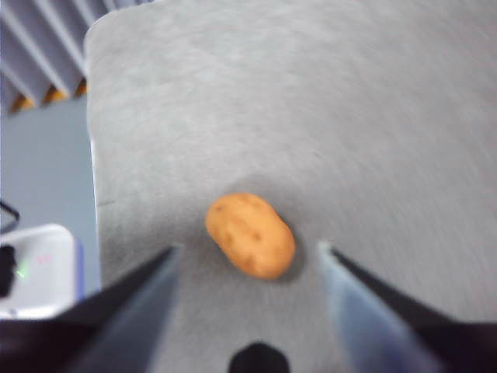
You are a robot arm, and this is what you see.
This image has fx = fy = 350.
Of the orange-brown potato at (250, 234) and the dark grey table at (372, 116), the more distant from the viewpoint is the dark grey table.
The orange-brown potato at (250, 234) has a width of 5.9 cm.
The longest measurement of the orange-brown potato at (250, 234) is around 8.9 cm.
